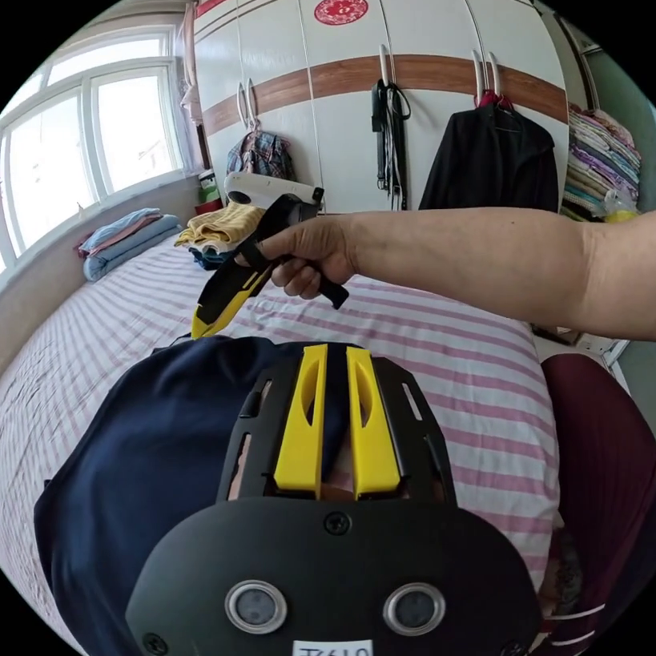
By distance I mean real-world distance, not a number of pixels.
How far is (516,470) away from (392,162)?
1.644 meters

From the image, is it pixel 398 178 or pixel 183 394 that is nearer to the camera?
pixel 183 394

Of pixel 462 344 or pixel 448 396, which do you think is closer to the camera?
pixel 448 396

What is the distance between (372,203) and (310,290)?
1.543 meters

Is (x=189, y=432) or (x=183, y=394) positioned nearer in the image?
(x=189, y=432)

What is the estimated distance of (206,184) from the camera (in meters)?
1.920

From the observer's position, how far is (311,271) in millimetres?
244

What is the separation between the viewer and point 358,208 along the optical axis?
1.553 metres

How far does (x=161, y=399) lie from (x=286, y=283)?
0.253 meters

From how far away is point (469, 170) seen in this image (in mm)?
959

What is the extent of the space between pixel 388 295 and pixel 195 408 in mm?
376

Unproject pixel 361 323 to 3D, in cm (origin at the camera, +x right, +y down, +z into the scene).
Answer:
(5.6, -0.9, 37.5)

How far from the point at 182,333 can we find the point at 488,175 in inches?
62.02

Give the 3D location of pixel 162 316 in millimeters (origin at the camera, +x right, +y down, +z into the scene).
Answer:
(-426, -38, 494)

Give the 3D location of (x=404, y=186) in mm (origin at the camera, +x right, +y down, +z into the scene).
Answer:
(510, -966, 1319)

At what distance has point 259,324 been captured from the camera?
0.408 metres

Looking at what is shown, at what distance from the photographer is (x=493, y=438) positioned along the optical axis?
192mm

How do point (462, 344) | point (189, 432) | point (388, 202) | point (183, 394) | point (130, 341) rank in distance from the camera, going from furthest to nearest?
point (388, 202) > point (130, 341) > point (462, 344) > point (183, 394) > point (189, 432)

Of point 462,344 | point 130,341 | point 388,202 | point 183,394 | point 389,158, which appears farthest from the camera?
point 388,202

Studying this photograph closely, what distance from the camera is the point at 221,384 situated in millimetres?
281

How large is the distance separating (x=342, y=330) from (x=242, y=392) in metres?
0.184

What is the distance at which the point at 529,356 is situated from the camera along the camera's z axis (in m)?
0.274

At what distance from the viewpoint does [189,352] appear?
0.997 feet
